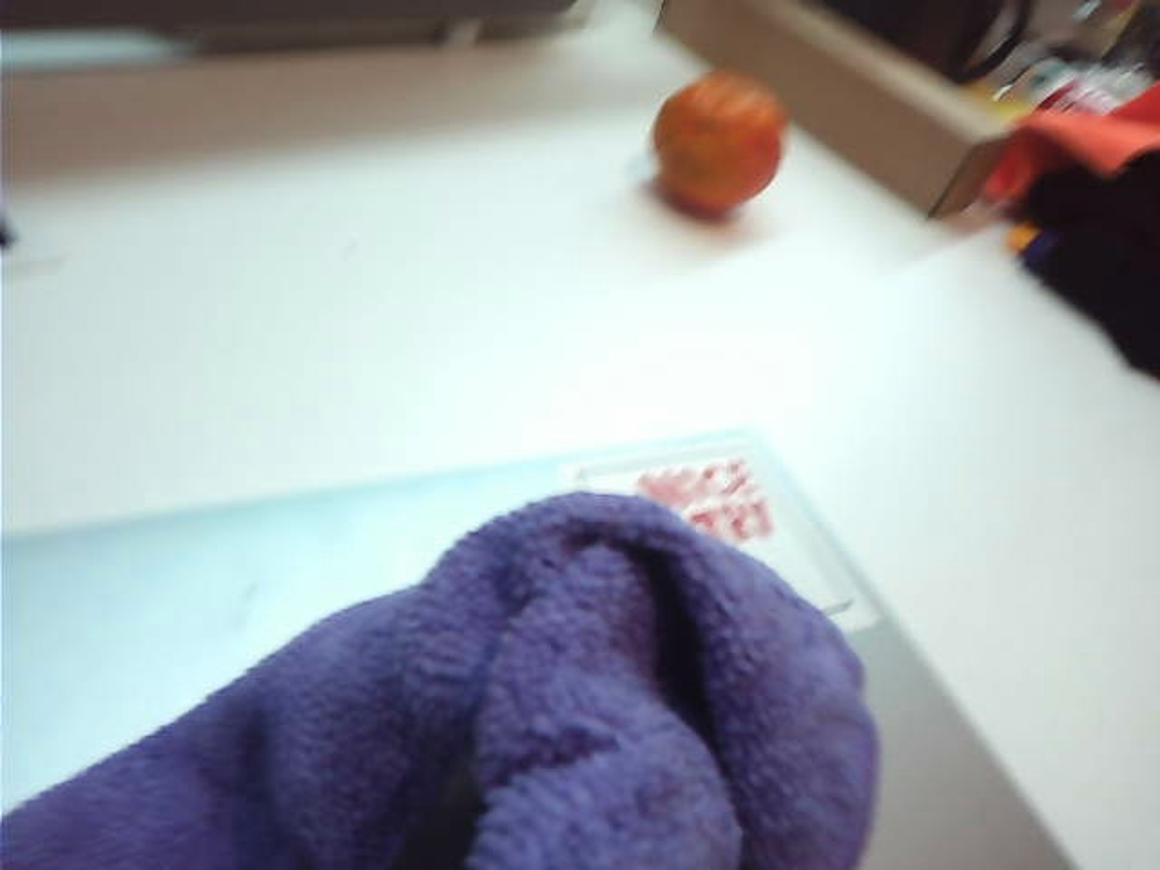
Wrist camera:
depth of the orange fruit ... 18.7 inches
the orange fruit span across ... 3.2 inches
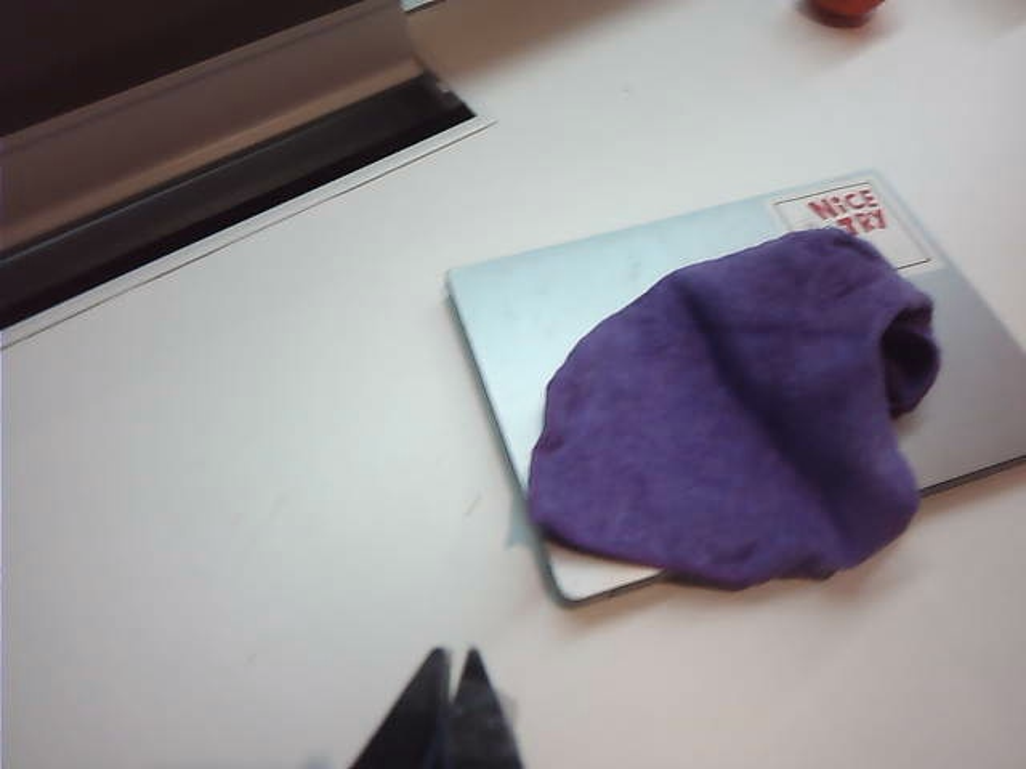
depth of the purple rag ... 15.9 inches
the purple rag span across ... 6.9 inches
